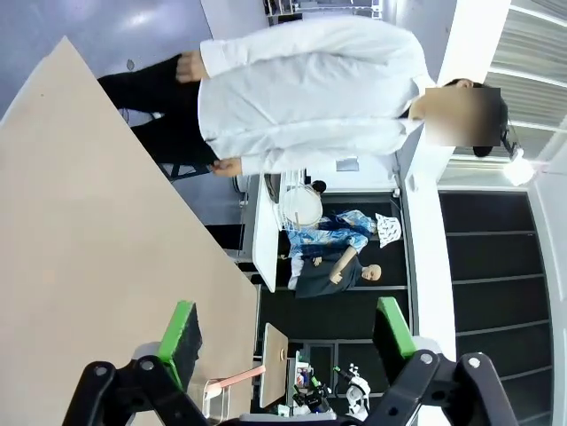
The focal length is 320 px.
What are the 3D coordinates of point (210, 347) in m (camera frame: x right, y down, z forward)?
(-0.183, 0.328, 0.760)

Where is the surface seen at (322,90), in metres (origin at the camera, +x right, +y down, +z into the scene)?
(0.101, -0.320, 0.760)

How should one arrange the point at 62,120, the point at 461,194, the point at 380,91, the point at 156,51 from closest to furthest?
the point at 62,120, the point at 380,91, the point at 156,51, the point at 461,194

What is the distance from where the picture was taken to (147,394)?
81mm

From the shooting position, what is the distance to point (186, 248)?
65.1 cm

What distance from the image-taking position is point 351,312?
453.7 centimetres

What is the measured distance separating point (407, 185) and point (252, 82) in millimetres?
4366

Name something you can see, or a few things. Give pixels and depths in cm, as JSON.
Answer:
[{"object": "table", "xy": [81, 223], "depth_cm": 34.0}]

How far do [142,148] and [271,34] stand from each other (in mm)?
405

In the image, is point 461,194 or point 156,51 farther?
point 461,194

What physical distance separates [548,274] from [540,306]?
1.614 feet

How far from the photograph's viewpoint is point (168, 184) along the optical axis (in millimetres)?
576

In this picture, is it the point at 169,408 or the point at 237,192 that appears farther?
the point at 237,192

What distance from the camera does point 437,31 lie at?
2236 millimetres

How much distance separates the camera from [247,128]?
2.766 feet

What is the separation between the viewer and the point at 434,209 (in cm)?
451.4

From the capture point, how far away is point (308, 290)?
121.05 inches

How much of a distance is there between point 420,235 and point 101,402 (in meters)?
4.80
